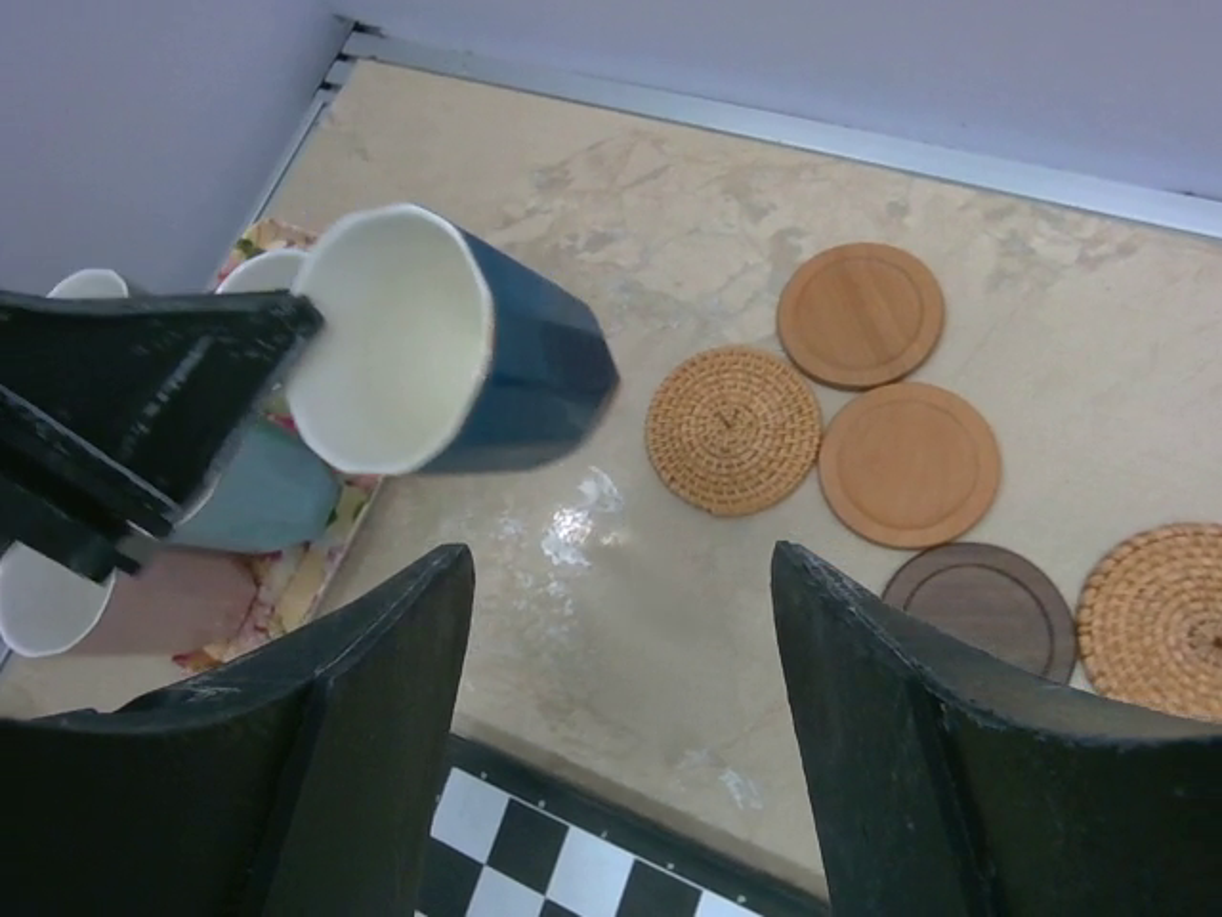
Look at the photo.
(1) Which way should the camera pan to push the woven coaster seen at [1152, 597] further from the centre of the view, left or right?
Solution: left
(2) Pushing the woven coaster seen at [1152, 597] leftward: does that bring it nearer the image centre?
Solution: yes
